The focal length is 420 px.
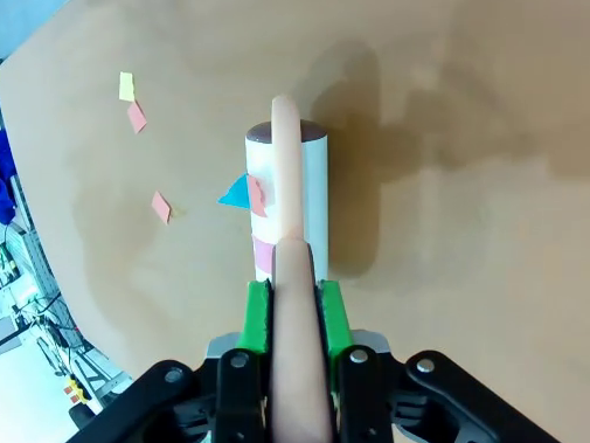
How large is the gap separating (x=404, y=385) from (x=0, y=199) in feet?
5.748

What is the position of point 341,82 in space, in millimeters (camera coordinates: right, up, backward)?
(24, 71, -208)

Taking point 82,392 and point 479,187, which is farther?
point 82,392

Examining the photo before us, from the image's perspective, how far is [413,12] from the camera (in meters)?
0.169

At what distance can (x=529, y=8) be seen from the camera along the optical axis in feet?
0.450

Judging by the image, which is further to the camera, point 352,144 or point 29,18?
point 29,18

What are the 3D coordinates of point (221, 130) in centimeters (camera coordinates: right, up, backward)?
(-5.0, 6.2, -28.1)

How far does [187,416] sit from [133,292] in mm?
439

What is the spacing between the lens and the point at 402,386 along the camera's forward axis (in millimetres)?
105

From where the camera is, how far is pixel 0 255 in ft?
6.680

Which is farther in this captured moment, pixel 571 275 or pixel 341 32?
pixel 341 32

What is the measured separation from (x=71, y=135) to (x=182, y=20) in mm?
274

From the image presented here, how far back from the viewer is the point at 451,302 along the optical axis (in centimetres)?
21.7

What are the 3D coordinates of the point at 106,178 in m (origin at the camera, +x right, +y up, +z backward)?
(-0.204, 0.046, -0.428)

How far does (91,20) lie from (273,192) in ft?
1.011

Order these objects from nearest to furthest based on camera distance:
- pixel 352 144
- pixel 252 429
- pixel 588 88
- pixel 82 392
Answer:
pixel 252 429 → pixel 588 88 → pixel 352 144 → pixel 82 392

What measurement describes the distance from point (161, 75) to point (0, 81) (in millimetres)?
570

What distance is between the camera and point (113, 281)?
0.538 metres

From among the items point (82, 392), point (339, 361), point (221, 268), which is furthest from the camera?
point (82, 392)

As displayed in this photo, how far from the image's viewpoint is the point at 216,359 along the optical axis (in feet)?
0.378

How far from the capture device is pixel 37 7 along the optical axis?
227.3 centimetres

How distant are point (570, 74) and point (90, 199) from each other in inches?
19.73

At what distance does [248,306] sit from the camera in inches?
5.43
